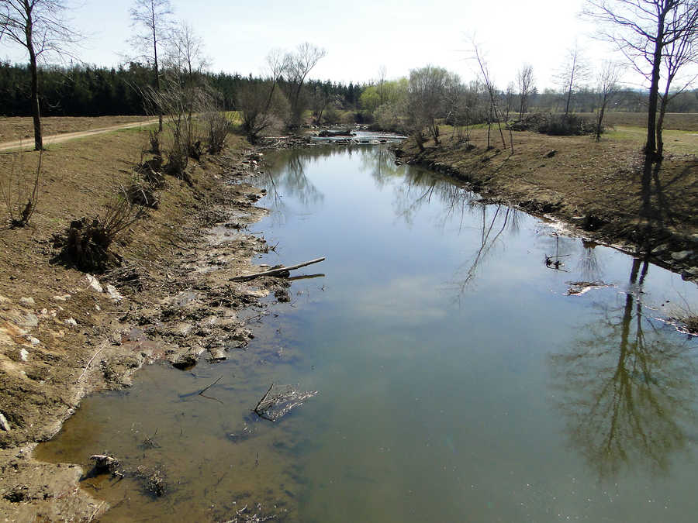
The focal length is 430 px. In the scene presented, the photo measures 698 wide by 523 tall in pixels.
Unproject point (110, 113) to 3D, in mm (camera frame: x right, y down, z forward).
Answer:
(-24995, -15526, 45344)

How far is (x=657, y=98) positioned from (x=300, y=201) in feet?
49.3

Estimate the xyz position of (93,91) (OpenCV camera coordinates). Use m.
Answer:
(-26.06, -17.32, 44.12)

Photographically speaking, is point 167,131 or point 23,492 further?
point 167,131

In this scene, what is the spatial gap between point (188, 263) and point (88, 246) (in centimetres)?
256

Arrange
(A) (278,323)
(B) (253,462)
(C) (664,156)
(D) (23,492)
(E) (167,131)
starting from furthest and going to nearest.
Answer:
(E) (167,131), (C) (664,156), (A) (278,323), (B) (253,462), (D) (23,492)

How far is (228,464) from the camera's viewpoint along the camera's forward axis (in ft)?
17.0

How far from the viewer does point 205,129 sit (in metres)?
27.8

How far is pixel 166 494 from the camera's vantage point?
470 centimetres

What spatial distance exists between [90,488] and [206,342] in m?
3.21

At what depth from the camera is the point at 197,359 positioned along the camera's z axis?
7.24 m

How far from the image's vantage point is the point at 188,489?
4.80m

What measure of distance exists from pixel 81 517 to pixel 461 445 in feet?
14.3

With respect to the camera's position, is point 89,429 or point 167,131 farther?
point 167,131

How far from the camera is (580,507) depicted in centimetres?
487

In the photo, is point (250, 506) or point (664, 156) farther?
point (664, 156)

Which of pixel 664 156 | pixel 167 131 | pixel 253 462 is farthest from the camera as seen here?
pixel 167 131

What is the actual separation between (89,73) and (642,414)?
53.0 meters

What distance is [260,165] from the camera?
31531 millimetres

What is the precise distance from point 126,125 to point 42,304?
83.6 feet

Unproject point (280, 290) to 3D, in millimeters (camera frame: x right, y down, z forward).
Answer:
(-1575, 676, 9930)

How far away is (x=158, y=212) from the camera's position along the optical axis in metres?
13.6

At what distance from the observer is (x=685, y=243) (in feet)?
38.4
